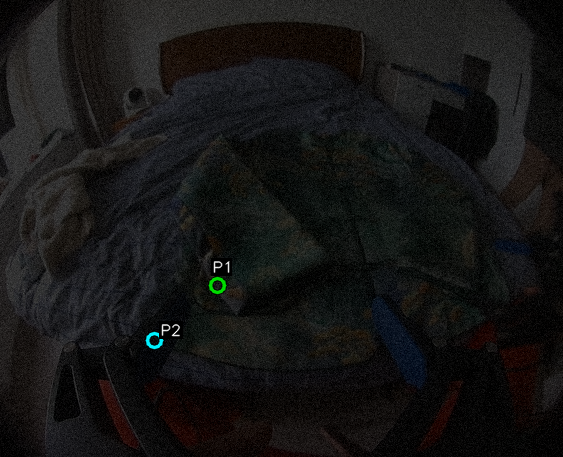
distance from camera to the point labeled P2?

7.3 centimetres

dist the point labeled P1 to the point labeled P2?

17.3 centimetres

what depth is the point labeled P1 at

24.4 centimetres

